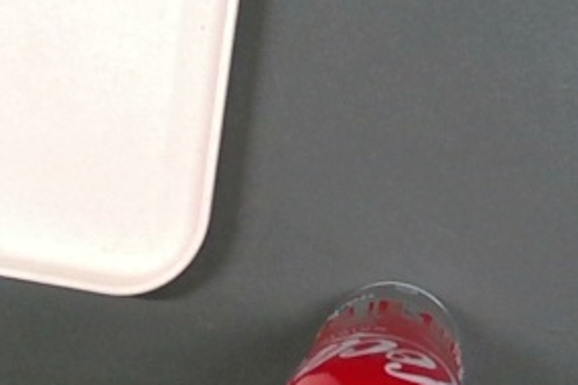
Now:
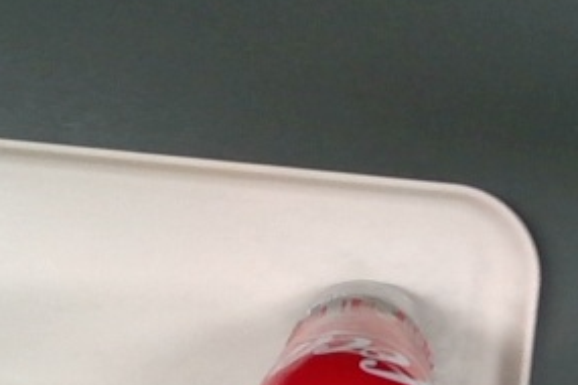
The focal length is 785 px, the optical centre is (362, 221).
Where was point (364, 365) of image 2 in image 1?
moved
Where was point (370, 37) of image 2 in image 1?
out of view
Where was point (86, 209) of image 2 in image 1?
out of view
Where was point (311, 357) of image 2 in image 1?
moved
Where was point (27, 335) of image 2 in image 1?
out of view
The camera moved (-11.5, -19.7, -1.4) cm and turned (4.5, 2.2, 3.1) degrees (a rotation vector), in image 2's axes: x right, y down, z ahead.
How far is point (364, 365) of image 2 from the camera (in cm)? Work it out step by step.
Same point in image 1: it moved, so can't triangulate
Depth by eye ≈ 18.1 cm
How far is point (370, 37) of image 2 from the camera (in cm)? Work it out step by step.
Same point in image 1: out of view, so can't triangulate
Depth by eye ≈ 30.5 cm
